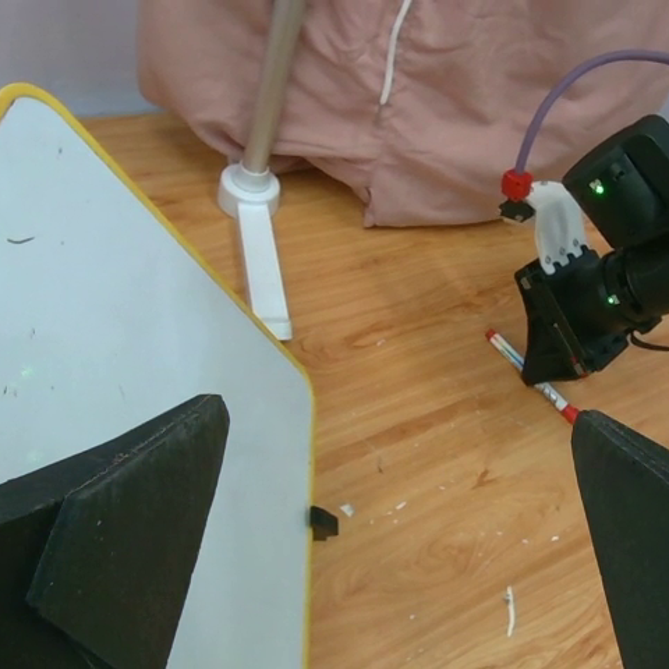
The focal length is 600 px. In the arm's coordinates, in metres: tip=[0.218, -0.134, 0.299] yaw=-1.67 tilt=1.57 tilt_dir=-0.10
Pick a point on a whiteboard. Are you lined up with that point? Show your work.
Whiteboard: pixel (57, 326)
Spot straight below the gripper: (289, 647)
Offset right in the image ~ -0.120 m
Offset up in the image ~ 0.072 m
Image right, in the arm's axes = (cos(yaw), sin(yaw)) = (cos(-1.67), sin(-1.67)) = (-0.099, -0.995)
Image up, in the arm's axes = (-sin(yaw), cos(yaw)) = (0.995, -0.099)
Move = offset right * image right + offset up * image up = -0.120 * (-0.099, -0.995) + 0.072 * (0.995, -0.099) = (0.084, 0.112) m
Goal = tip + move = (0.218, -0.134) + (0.084, 0.112) = (0.302, -0.022) m
Distance to move = sqrt(0.084**2 + 0.112**2) = 0.140 m
Lined up (within 0.02 m)? 0.140 >= 0.02, so no
